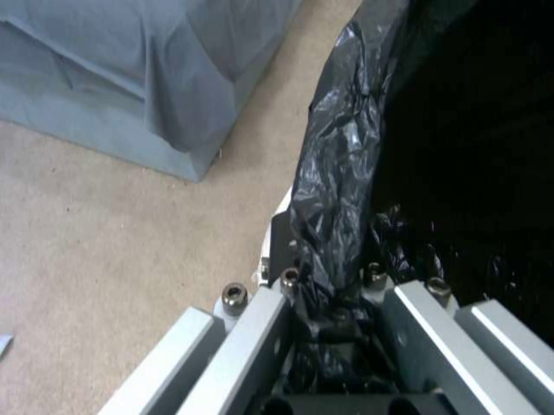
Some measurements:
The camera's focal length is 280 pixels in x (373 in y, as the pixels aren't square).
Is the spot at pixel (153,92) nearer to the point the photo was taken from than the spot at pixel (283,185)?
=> yes
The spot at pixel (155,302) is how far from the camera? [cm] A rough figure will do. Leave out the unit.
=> 52
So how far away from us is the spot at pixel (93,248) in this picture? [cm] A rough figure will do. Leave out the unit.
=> 60
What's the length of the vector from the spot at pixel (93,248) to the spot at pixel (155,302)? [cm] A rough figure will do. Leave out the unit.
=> 19
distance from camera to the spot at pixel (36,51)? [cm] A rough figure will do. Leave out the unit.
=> 53
